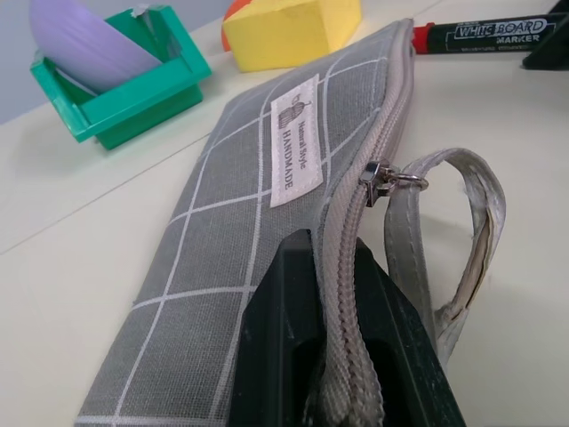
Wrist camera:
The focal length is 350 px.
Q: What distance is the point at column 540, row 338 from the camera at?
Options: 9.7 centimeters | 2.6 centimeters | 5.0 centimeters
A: 9.7 centimeters
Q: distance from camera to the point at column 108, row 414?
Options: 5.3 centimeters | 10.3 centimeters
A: 10.3 centimeters
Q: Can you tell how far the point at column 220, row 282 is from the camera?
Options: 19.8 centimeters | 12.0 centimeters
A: 12.0 centimeters
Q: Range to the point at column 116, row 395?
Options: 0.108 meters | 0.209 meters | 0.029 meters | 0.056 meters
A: 0.108 meters
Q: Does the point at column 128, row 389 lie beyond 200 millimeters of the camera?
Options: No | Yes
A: No
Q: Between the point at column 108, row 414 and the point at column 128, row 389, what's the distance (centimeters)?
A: 0.8 centimeters
